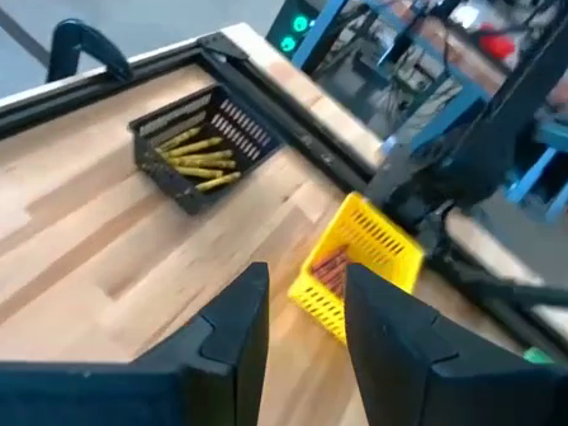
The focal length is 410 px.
viewer distance to the black tray at 202,146 = 480 mm
measured depth of the surface at 285,160 = 558 mm
farther object (the surface at 112,57 | the surface at 542,321) = The surface at 542,321
more distant: the surface at 94,342 or the surface at 150,287 = The surface at 150,287
excess range of the surface at 535,179 relative to the surface at 301,336 = 1535 mm
the black tray at 202,146 / the surface at 542,321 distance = 536 mm
